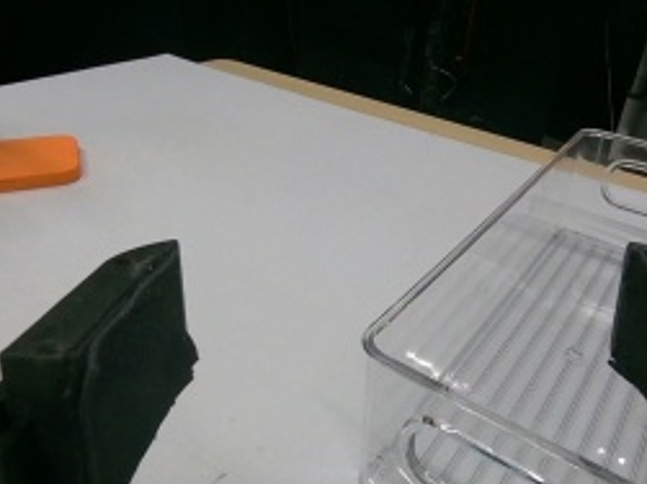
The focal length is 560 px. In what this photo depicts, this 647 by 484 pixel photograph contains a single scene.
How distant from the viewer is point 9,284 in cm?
31.6

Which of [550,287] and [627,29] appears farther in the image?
[627,29]

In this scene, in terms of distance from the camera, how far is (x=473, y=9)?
78.41 inches

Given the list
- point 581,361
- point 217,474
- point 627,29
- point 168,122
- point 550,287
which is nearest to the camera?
point 217,474

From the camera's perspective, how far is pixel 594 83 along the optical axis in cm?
171.1

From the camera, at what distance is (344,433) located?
0.24m

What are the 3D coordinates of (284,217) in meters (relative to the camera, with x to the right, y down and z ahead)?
(-0.026, -0.017, 0.389)

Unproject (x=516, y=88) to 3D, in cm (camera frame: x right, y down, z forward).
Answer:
(64.5, -51.1, 182.3)

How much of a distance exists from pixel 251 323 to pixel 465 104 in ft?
6.54

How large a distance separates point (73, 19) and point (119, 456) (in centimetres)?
136.8

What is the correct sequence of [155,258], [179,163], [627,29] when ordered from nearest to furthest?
[155,258], [179,163], [627,29]

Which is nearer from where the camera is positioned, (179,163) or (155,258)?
(155,258)

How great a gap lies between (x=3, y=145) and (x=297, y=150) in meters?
0.23

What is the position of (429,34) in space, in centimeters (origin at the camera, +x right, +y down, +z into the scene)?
(38.6, -75.3, 200.1)

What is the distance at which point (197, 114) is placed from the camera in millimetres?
549

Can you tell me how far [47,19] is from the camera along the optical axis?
118.5 centimetres

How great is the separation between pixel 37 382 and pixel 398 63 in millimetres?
1701

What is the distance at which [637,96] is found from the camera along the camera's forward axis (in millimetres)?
1495

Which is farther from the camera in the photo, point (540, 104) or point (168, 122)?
point (540, 104)

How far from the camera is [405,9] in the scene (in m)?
1.57

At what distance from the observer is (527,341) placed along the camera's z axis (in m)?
0.28

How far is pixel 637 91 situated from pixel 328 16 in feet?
2.95
